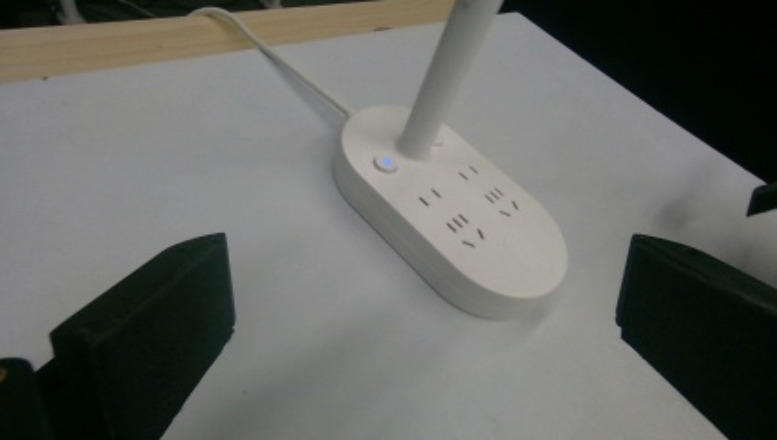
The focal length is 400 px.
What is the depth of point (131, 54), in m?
0.331
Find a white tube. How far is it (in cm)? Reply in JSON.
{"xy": [435, 96], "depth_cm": 23.4}
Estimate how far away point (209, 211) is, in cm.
23.7
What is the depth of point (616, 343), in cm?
26.4
